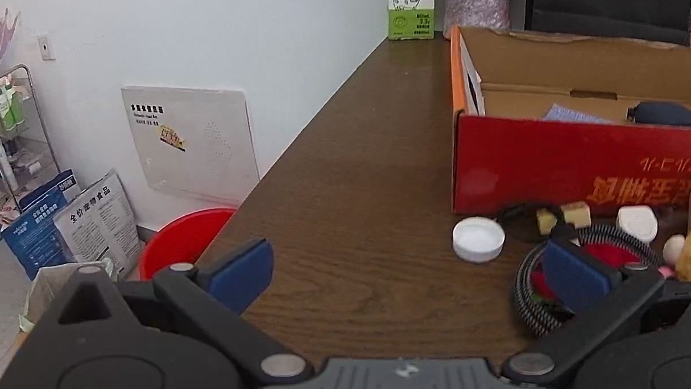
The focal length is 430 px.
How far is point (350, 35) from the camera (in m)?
0.780
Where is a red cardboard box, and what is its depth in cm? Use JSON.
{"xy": [640, 171], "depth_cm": 23.7}
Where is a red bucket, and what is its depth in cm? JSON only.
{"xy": [185, 240], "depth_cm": 93.5}
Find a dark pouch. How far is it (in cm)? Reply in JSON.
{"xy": [671, 114], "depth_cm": 33.4}
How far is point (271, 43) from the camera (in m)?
0.819
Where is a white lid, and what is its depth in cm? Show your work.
Pixel: (478, 238)
Edges: (452, 240), (504, 240)
Span in the image = 504 − 452 = 52 px
Actual span ≈ 3.0 cm
Distance from the camera = focal length × actual span ÷ span in the image = 430 × 3.0 ÷ 52 = 24.8 cm
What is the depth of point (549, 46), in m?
0.431
